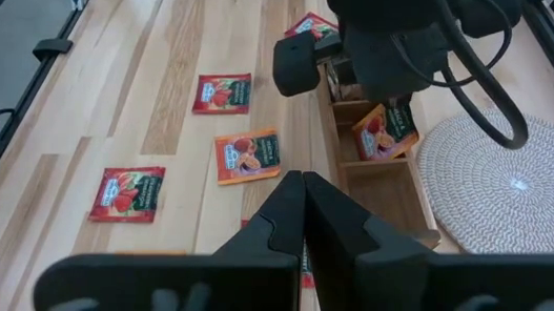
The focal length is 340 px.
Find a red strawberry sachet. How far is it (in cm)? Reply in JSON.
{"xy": [126, 199], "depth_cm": 38.2}
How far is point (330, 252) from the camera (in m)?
0.073
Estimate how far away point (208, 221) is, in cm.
36.4
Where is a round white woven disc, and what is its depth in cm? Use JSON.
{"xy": [516, 200], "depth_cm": 34.5}
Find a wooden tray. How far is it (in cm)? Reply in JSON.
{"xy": [381, 184], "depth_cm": 36.6}
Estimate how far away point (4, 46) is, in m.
1.927
